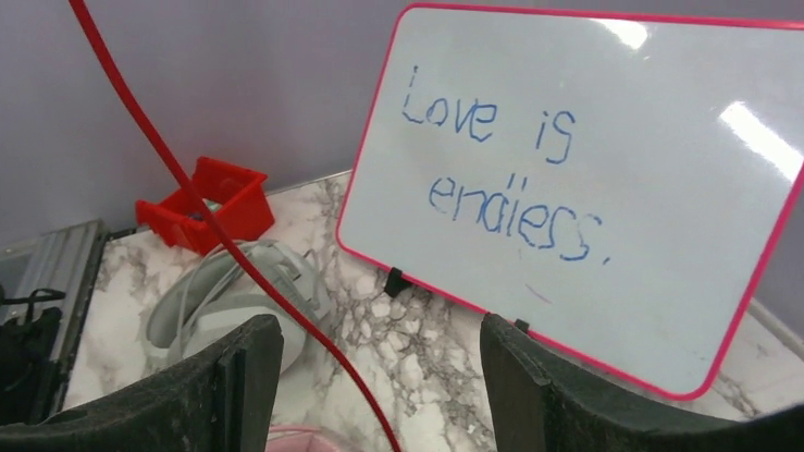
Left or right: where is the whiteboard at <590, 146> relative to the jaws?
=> right
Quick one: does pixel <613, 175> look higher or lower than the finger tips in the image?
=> higher
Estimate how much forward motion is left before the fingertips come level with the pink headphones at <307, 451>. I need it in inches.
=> 2.0
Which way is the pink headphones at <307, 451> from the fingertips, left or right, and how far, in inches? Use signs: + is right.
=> -2.7
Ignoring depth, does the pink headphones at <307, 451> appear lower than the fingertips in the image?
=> yes
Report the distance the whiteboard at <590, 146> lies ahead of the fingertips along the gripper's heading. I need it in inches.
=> 10.8
